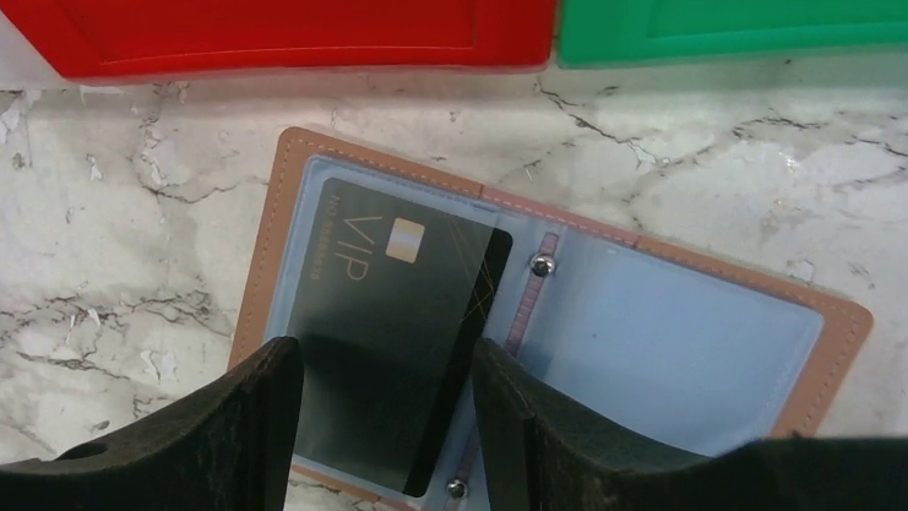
[request] Which way does the card holder near (694, 346) travel if it's shoved inward, toward the photo's middle, right or left?
[reply] left
[request] To push the card holder near (694, 346) out of the shot without it ever being centred, should the camera turn left or right?
[reply] left
